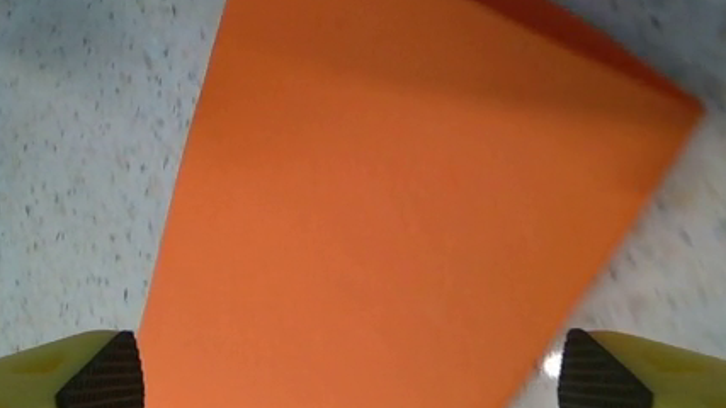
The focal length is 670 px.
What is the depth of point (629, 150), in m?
0.119
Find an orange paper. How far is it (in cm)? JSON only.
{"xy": [415, 174], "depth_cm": 14.0}
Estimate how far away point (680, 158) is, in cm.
13.0
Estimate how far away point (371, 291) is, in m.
0.154
